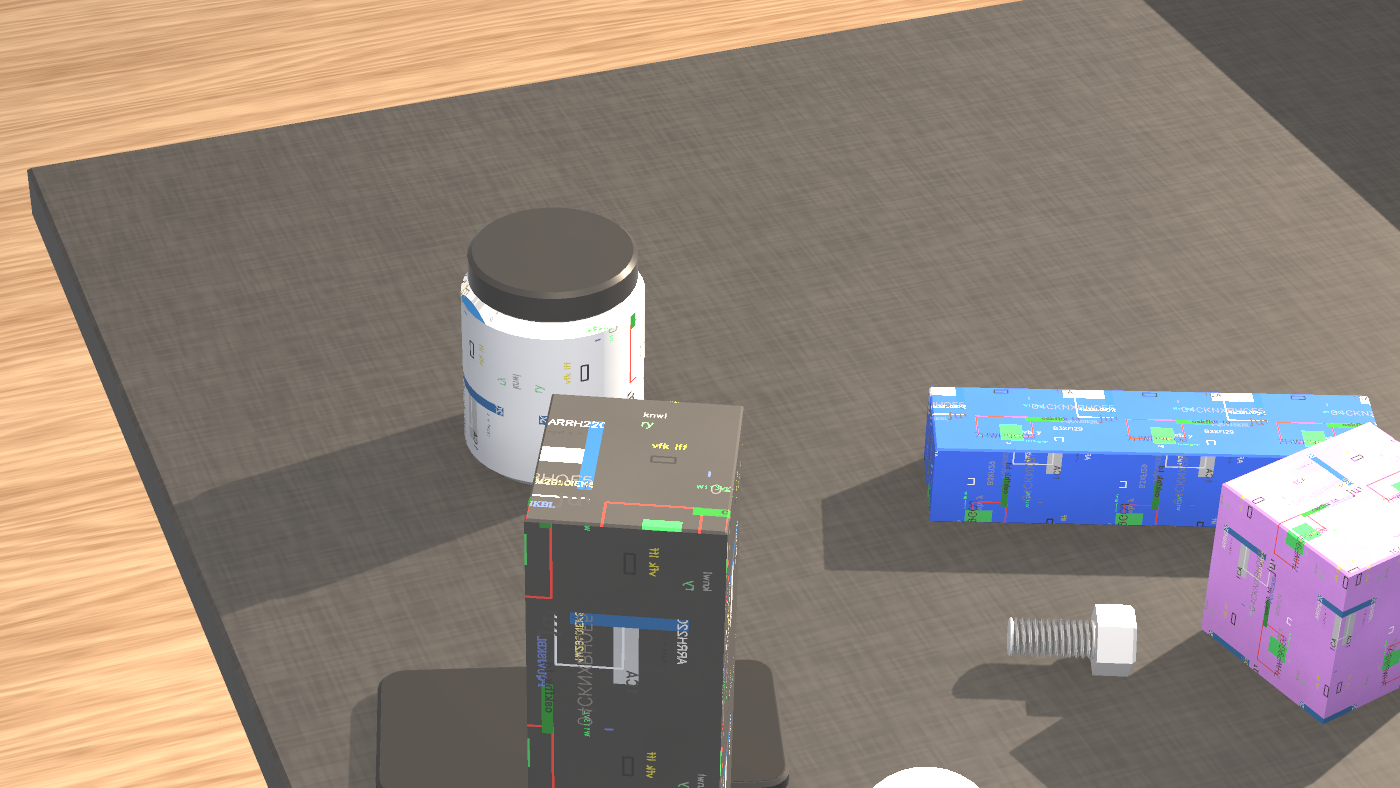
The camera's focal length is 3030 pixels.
**Question:** distance camera the bolt @ column 1082, row 639
[A] 1.9 feet
[B] 3.9 feet
[C] 8.0 feet
**Answer:** [B] 3.9 feet

**Question:** Is the box @ column 1313, row 572 less than 8.4 feet away from where the picture was taken?
[A] Yes
[B] No
**Answer:** [A] Yes

**Question:** Quick check: how far is the bolt @ column 1082, row 639 from the box @ column 1313, row 572?
[A] 0.3 feet
[B] 0.2 feet
**Answer:** [A] 0.3 feet

